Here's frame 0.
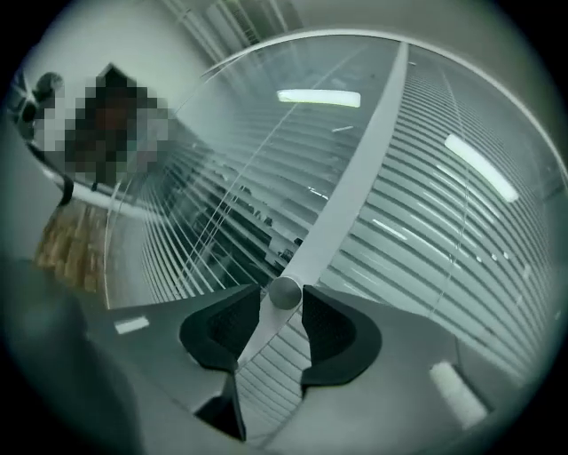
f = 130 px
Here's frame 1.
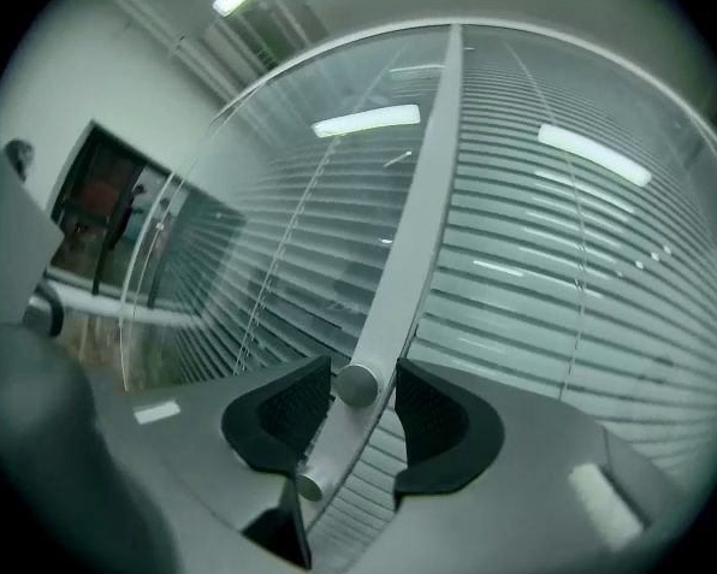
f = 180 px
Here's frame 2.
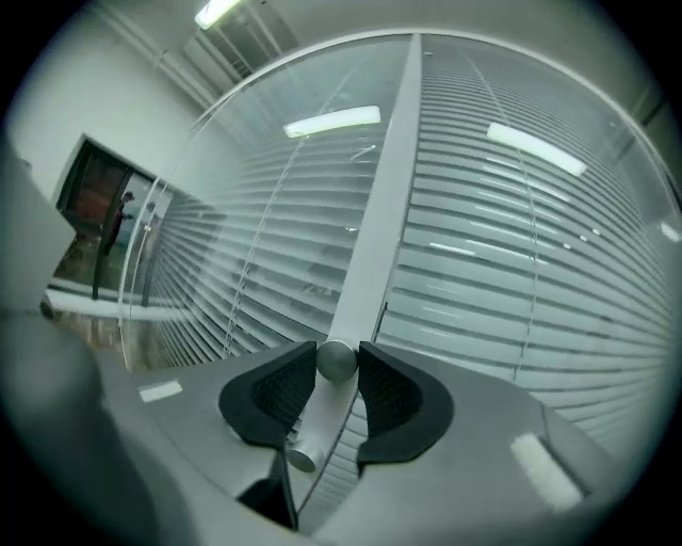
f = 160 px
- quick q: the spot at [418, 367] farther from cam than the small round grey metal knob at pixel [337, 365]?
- no
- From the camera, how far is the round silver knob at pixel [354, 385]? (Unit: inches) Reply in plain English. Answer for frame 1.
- 4.7in, roughly.
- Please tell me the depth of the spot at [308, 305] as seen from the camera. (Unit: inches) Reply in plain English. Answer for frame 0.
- The camera is 3.3in from the spot at [308, 305].
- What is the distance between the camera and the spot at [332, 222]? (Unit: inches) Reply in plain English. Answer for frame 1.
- Depth: 7.9in.
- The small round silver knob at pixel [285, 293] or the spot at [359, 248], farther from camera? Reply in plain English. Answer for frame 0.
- The spot at [359, 248] is deeper.
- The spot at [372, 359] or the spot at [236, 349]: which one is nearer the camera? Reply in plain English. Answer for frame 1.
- That would be the spot at [372, 359].
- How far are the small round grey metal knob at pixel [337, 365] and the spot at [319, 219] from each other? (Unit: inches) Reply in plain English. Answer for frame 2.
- About 5.8in apart.
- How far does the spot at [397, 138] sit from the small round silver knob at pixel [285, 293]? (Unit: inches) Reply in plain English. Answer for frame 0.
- It comes to 9.7in.
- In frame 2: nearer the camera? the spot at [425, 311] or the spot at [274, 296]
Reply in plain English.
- The nearer one is the spot at [425, 311].
